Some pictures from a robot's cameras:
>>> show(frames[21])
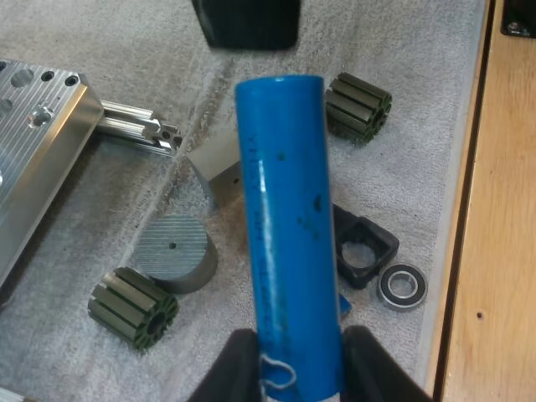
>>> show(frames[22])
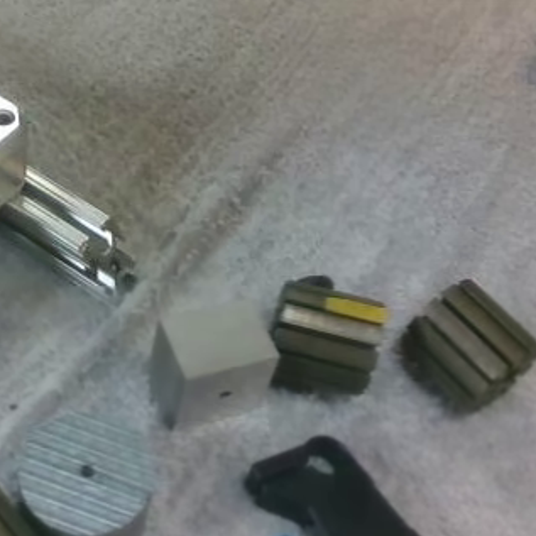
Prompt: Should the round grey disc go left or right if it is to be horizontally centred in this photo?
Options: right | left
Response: right

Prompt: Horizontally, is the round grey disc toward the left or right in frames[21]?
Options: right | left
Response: left

